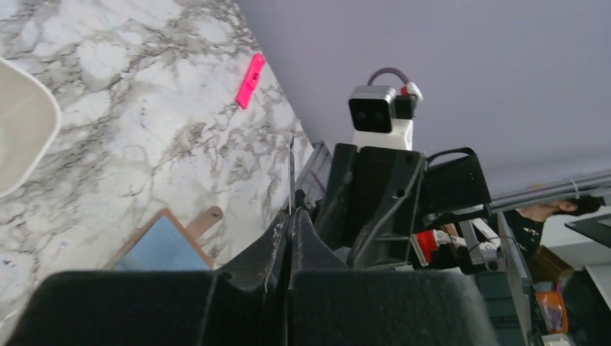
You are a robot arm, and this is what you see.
**Question:** the point at <176, 215> or the point at <100, 168> nearer to camera
[A] the point at <100, 168>
[B] the point at <176, 215>
**Answer:** A

**Question:** Which of the point at <228, 114> or the point at <241, 42> is the shorter distance from the camera?
[A] the point at <241, 42>
[B] the point at <228, 114>
**Answer:** B

**Question:** I'm trying to tell which is farther from the camera, the point at <319, 68> or the point at <51, 37>.
[A] the point at <319, 68>
[B] the point at <51, 37>
**Answer:** A

**Question:** please estimate depth for the point at <372, 62>
[A] 33 cm
[B] 16 cm
[C] 68 cm
**Answer:** C

**Question:** If I drew a straight line from the point at <372, 62> to the point at <100, 168>, how long would it be?
[A] 94 cm
[B] 56 cm
**Answer:** B

